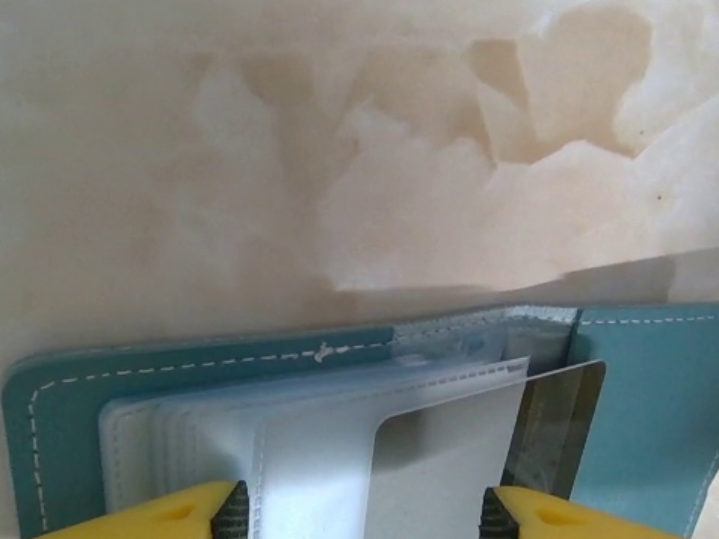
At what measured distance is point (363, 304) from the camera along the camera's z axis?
0.338ft

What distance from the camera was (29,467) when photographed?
8.4 cm

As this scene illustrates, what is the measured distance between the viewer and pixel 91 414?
0.085m

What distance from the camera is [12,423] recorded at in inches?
3.19

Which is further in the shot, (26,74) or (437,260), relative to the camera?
(437,260)

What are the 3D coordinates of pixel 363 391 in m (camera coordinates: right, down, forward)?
(0.001, 0.020, 0.098)

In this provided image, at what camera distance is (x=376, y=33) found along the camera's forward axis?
0.087 m

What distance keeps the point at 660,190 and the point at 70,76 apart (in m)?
0.113

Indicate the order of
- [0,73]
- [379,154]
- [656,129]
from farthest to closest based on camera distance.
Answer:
[656,129], [379,154], [0,73]

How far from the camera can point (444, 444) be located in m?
0.113

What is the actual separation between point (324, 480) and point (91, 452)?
1.46 inches

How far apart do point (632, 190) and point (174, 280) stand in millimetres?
92

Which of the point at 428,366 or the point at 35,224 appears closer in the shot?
the point at 35,224

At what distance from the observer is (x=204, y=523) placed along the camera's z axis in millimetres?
74

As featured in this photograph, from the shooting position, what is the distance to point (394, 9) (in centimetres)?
8.7

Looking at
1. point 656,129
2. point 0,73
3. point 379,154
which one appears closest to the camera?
point 0,73

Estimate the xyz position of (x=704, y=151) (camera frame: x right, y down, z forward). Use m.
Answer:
(0.074, -0.025, 0.127)

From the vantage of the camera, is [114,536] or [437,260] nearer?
[114,536]

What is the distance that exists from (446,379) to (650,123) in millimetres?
65

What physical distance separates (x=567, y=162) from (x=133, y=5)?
0.077 m

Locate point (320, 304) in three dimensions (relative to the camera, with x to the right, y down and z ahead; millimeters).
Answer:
(-6, 6, 99)

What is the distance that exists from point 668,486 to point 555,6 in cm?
12.7

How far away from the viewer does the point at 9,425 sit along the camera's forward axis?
0.081m
